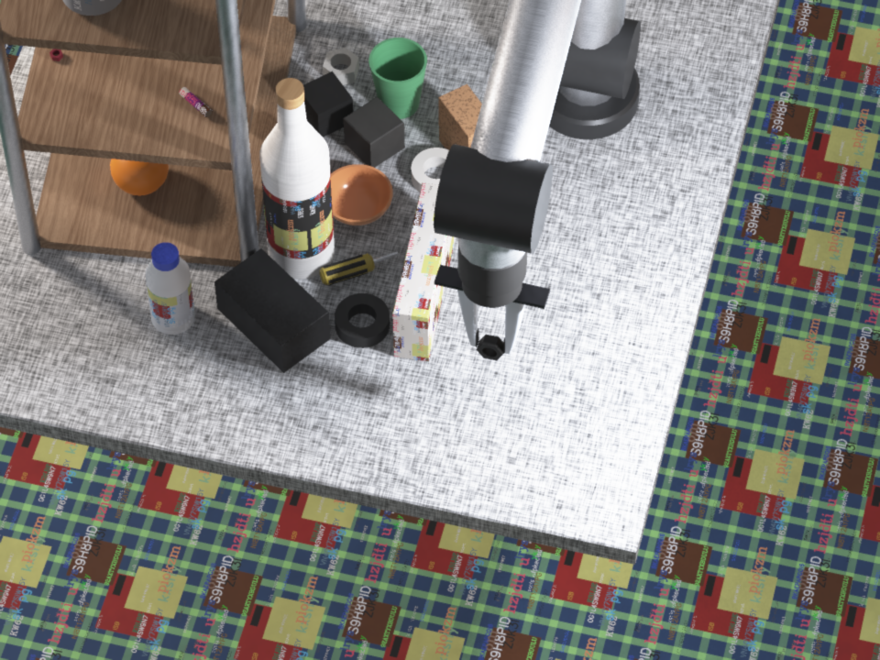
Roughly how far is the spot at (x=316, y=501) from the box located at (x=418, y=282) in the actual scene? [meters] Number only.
1.05
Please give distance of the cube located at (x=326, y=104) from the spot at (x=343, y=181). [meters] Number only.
0.09
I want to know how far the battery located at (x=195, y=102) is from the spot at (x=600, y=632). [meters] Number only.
1.21
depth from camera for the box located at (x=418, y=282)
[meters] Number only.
3.70
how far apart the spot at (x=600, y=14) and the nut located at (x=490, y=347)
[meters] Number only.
0.45
